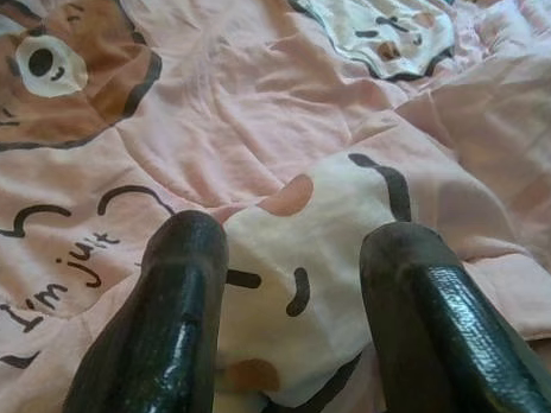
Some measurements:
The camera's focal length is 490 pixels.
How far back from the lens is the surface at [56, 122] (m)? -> 0.31 metres
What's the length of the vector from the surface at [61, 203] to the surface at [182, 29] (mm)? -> 222 millimetres
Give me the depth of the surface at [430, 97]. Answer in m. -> 0.29 metres
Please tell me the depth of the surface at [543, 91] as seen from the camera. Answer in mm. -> 275 millimetres
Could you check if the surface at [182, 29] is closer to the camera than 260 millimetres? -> nope
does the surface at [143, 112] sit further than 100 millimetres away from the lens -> yep
